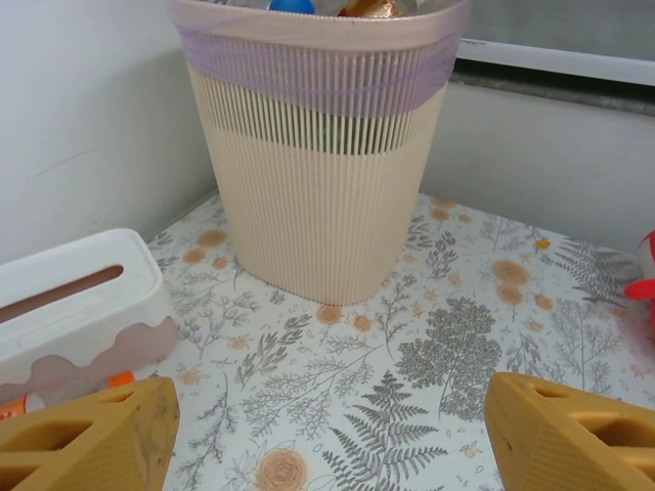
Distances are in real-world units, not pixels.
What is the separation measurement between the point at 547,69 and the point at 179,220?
57.3cm

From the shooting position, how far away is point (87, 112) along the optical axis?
47.4 cm

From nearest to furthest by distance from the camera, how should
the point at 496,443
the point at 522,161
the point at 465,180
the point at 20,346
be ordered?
the point at 496,443, the point at 20,346, the point at 522,161, the point at 465,180

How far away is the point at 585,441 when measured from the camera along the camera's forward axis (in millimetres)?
62

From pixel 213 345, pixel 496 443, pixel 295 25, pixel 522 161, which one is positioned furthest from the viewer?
pixel 522 161

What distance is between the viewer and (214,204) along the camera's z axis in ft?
2.055

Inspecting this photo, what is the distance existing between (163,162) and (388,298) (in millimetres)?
391

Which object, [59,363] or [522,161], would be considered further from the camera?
[522,161]

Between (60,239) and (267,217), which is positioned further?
(60,239)

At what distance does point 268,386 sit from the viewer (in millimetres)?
387

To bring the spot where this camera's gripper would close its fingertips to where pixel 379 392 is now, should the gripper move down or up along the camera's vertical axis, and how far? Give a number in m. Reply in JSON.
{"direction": "down", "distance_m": 0.105}

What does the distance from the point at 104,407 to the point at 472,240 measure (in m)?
0.551

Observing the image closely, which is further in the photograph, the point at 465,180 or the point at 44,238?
the point at 465,180

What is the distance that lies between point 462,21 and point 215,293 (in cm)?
37.9

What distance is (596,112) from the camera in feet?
1.903

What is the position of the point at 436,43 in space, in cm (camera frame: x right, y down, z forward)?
(8.6, -15.3, 30.2)

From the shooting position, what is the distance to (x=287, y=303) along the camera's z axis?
1.538 feet

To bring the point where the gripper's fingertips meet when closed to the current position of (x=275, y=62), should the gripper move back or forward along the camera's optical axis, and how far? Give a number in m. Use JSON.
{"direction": "forward", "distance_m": 0.193}

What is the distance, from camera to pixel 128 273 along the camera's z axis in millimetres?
382

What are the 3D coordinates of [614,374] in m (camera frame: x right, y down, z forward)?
(0.292, 0.129, 0.399)

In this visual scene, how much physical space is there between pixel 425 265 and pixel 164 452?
466 millimetres

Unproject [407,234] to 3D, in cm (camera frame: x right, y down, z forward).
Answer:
(12.0, -1.6, 57.3)

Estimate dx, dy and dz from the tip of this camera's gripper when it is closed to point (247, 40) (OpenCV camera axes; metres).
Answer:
(-0.056, -0.181, 0.192)

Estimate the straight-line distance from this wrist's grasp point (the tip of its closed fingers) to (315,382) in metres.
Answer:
0.313

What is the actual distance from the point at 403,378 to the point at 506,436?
326mm

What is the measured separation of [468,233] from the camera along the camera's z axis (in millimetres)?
577

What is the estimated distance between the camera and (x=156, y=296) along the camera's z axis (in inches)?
14.30
